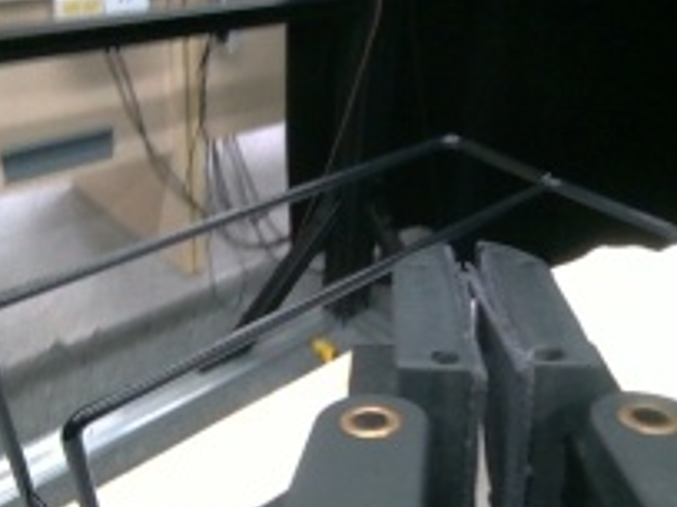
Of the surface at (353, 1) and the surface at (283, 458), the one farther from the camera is the surface at (353, 1).
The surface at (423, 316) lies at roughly 0.09 metres from the camera.
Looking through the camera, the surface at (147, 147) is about 1.49 metres away.
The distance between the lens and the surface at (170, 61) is 1.46 metres.
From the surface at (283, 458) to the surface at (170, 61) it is 1.13 metres.
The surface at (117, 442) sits 1.32 metres from the camera.
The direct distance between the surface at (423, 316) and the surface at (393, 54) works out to 1.32 metres.
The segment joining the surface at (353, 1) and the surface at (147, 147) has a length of 0.52 metres.
